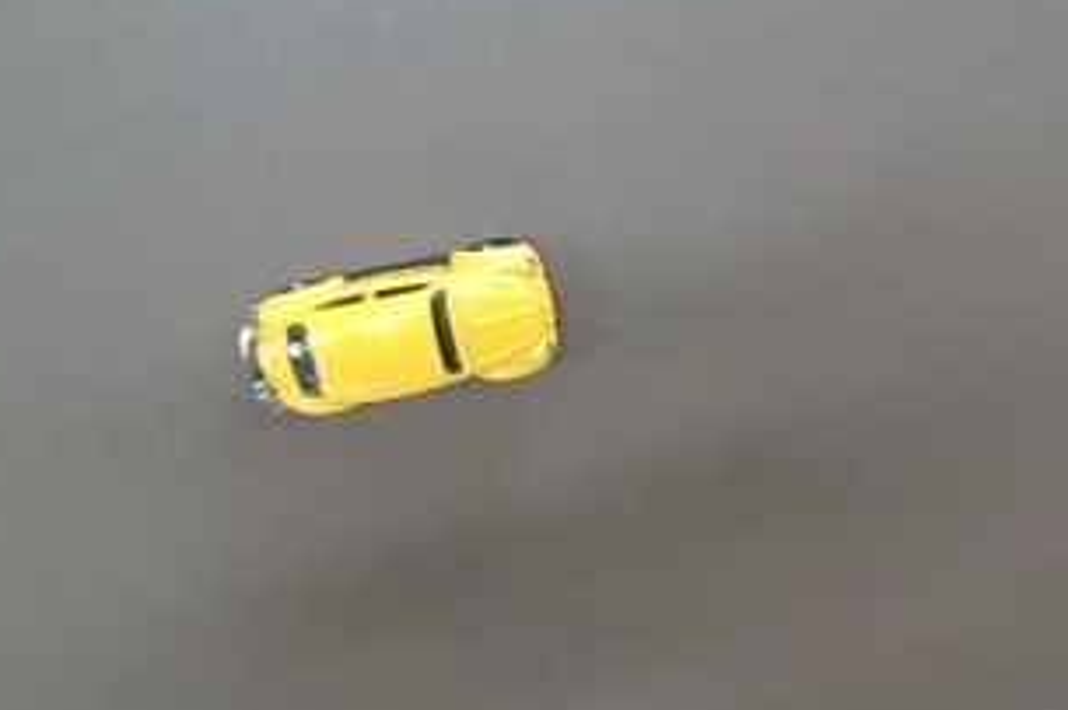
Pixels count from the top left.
What does the car @ x=404, y=323 measure lengthwise in cm? Tell me briefly.
Along its longest axis, the car @ x=404, y=323 measures 11.0cm.
Tell me the width of the car @ x=404, y=323 in the real world. Give it in cm. Tell me briefly.
In reality, the car @ x=404, y=323 is 4.4cm wide.
What's the depth of the car @ x=404, y=323 in this frame in cm? Tell me briefly.
Along the camera's viewing axis, the car @ x=404, y=323 is 46.3cm out.
